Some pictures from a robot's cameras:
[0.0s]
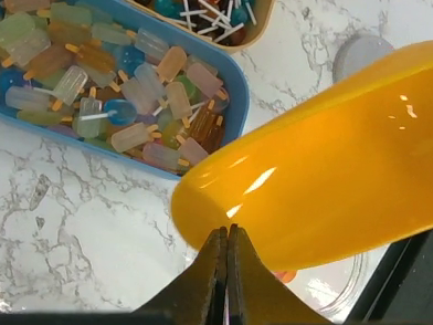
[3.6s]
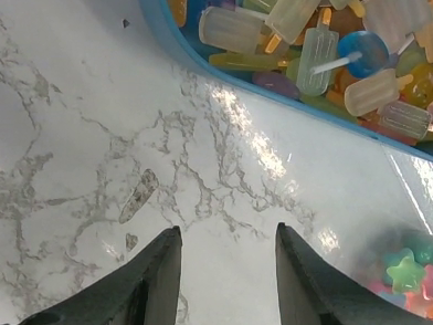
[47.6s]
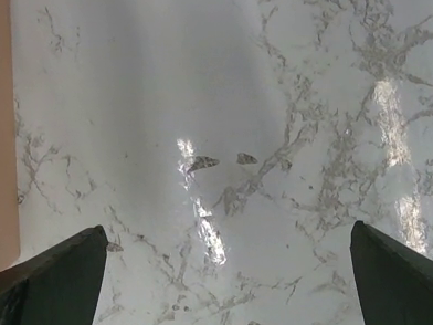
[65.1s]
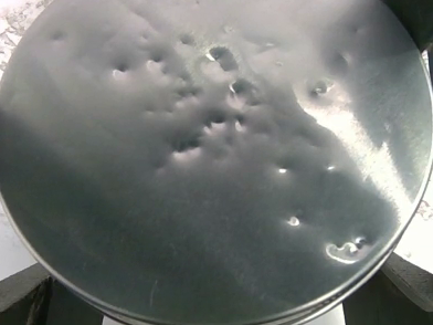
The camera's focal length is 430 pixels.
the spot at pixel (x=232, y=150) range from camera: 7.5 centimeters
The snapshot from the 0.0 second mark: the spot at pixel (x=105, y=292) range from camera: 32.8 centimeters
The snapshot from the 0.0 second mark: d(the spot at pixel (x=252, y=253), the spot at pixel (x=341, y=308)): 34.9 centimeters
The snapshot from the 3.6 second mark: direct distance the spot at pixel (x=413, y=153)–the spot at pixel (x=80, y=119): 14.1 centimeters
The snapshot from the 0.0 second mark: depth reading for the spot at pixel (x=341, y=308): 41.9 centimeters
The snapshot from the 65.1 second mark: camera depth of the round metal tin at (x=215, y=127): 7.7 centimeters
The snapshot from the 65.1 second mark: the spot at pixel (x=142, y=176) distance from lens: 7.4 centimeters
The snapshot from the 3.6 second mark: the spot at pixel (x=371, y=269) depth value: 24.7 centimeters
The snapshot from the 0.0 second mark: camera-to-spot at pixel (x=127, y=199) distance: 33.7 centimeters
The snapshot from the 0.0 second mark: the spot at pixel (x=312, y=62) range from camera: 41.1 centimeters
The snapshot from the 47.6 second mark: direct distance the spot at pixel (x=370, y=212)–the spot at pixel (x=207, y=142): 8.4 centimeters
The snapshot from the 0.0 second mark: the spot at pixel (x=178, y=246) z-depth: 35.2 centimeters
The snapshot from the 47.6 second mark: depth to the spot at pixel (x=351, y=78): 18.8 centimeters
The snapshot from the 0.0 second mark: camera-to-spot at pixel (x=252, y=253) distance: 11.3 centimeters
